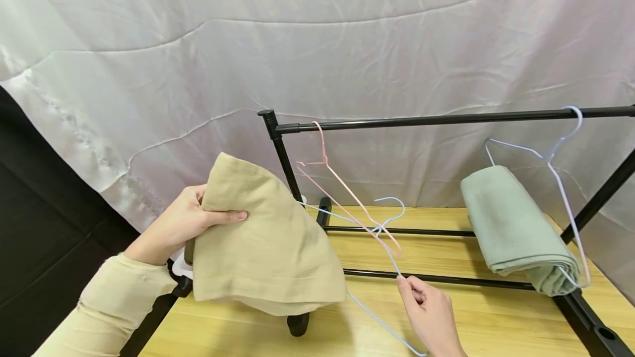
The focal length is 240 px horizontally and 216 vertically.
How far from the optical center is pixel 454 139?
2.036 ft

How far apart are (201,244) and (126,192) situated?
0.26m

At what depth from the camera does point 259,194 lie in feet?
1.19

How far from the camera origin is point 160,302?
0.59 meters

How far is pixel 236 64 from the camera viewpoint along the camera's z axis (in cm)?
57.7

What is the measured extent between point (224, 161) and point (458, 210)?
75.2 centimetres

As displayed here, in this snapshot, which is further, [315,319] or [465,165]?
[465,165]

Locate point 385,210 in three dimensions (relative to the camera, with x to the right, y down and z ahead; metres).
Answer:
(0.239, 0.121, 0.814)

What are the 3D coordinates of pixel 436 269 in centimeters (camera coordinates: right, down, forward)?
(30.3, 25.4, 59.8)

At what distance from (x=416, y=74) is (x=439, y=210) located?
0.48 metres

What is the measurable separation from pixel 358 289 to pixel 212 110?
2.165ft

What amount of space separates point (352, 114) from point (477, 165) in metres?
0.39

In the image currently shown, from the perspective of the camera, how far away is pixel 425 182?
28.69 inches

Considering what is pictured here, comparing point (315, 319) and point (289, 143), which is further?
point (289, 143)

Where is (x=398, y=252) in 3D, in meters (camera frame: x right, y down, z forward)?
(0.132, 0.132, 0.382)

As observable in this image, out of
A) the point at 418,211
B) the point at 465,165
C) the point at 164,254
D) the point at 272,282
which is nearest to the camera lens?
the point at 164,254

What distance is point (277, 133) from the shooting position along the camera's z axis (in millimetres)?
456

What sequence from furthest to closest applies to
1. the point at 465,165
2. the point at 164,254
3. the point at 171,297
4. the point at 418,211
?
the point at 418,211 → the point at 465,165 → the point at 171,297 → the point at 164,254

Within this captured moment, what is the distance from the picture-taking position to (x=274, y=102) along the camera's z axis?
61.9 centimetres

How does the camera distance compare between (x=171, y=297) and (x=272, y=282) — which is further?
(x=171, y=297)

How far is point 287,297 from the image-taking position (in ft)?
1.21

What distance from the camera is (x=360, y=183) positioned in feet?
2.59

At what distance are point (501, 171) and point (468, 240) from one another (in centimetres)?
25.2
